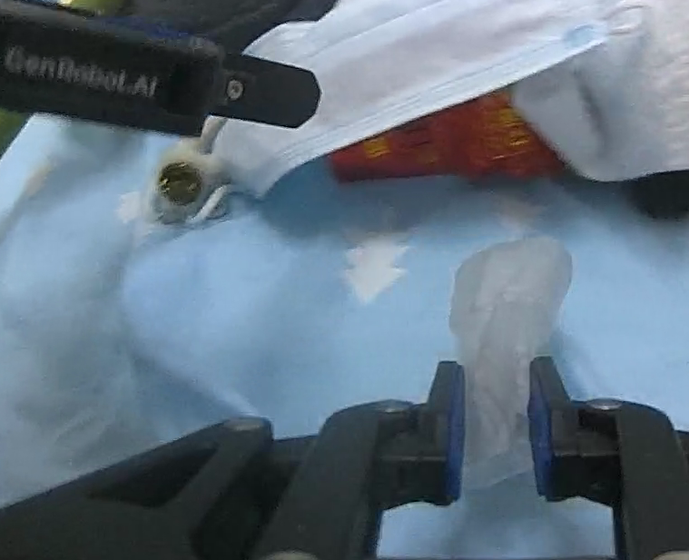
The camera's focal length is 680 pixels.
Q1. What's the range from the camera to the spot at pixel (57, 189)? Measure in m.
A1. In this image, the depth of the spot at pixel (57, 189) is roughly 0.349 m.

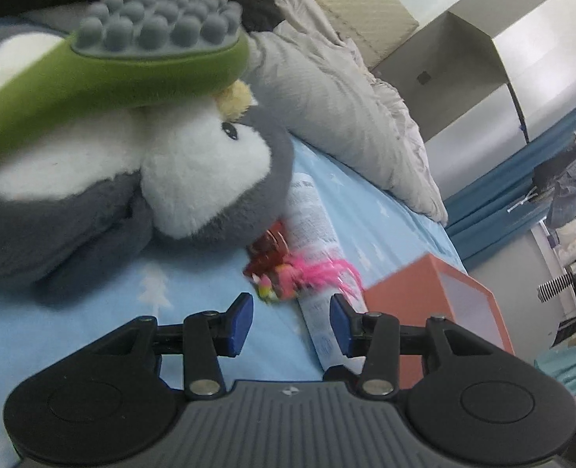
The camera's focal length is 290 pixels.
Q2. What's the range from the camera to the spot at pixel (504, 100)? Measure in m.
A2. In this image, the depth of the spot at pixel (504, 100) is roughly 1.359 m.

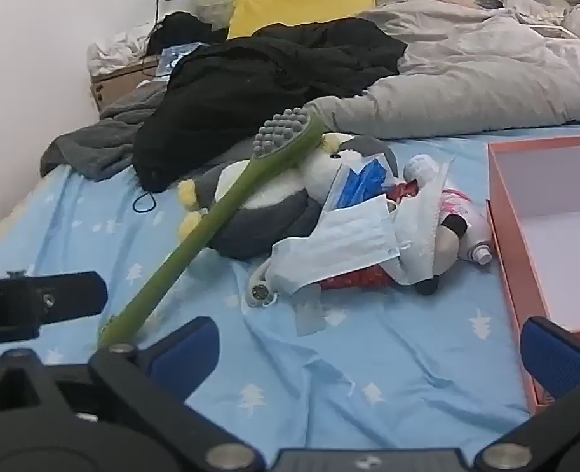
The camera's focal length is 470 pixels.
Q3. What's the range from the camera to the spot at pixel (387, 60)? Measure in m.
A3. In this image, the depth of the spot at pixel (387, 60) is roughly 1.028 m.

